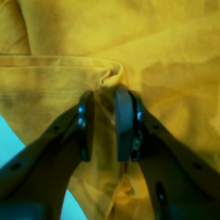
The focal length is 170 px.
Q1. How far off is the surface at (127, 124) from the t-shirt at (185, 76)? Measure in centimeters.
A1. Roughly 5.0 cm.

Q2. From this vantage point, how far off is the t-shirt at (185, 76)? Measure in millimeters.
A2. That's 105 mm.

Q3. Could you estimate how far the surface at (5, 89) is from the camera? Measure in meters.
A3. About 0.124 m from the camera.

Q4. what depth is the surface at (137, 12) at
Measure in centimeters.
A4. About 10.5 cm from the camera.

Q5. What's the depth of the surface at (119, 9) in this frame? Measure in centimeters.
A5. Looks like 10.9 cm.

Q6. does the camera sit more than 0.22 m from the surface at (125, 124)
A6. No.

